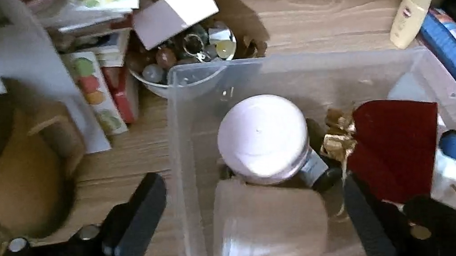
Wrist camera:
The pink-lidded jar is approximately 59 mm in width.
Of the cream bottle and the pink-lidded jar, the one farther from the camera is the cream bottle.
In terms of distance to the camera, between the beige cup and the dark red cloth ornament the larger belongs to the dark red cloth ornament.
